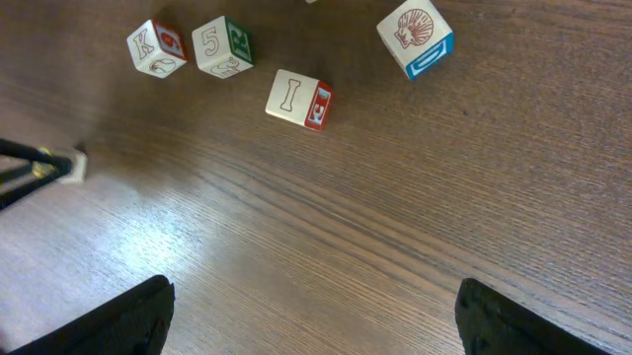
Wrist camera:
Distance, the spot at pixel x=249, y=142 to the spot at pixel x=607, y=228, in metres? about 0.232 m
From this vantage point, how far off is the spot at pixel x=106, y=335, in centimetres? about 6.6 cm
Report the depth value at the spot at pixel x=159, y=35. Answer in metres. about 0.255 m
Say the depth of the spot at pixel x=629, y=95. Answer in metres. about 0.167 m
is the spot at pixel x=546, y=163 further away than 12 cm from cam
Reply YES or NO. YES
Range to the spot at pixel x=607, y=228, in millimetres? about 170 mm
